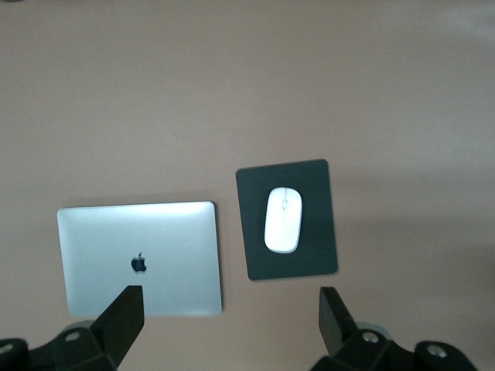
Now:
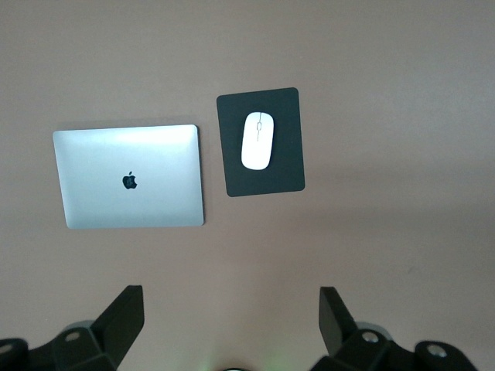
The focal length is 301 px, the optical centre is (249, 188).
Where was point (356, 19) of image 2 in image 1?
[393, 84]
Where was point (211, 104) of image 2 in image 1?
[230, 179]
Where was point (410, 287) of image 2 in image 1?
out of view
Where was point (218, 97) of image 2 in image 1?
[238, 171]
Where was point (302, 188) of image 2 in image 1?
[335, 270]
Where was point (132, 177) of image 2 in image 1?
[142, 259]
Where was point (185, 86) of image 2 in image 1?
[201, 160]
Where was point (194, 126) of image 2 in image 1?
[211, 203]
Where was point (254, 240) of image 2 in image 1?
[280, 331]
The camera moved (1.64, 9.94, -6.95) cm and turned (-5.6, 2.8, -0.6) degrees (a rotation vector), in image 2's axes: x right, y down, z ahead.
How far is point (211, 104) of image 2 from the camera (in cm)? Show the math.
Match in image 1: (230, 179)
Lens distortion: small
With the camera's turn undone = (230, 179) rotated by (5.6, -2.8, 0.6) degrees = (215, 149)
Shift in y = 149 − 104 = 45 px
Pixels from centre = 149 − 188 = -39 px
Depth = (focal length × move down − pixels from centre × move ahead) / shift = (301 × 9.94 − (-39) × (-6.95)) / 45 = (2991.94 − 271.05) / 45 = 2720.89 / 45 = 60.5 cm
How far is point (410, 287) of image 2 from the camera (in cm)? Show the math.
Match in image 1: out of view, so can't triangulate
Depth by eye ≈ 65.9 cm
